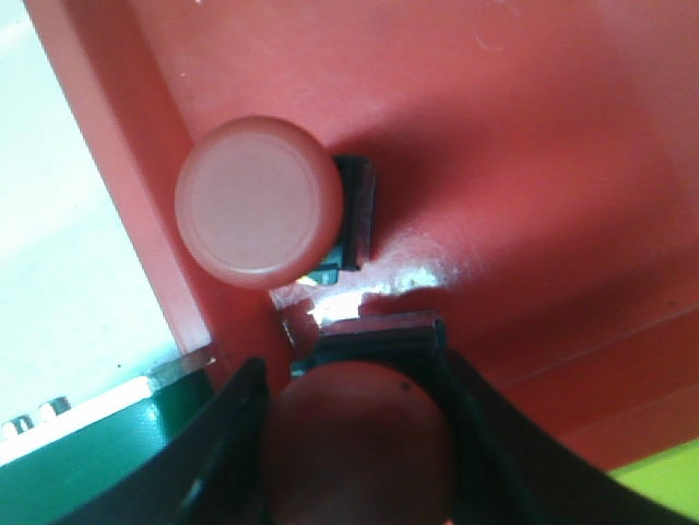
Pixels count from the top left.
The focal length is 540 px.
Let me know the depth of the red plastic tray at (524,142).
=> The red plastic tray at (524,142) sits about 18.0 cm away.
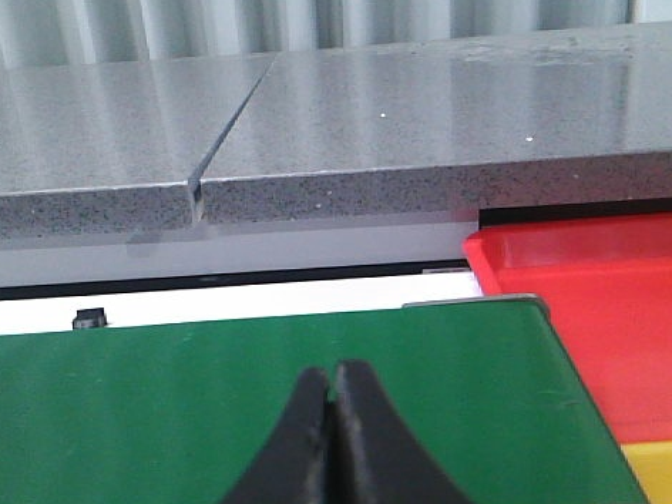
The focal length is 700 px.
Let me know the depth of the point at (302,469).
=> The point at (302,469) sits about 8.2 cm away.
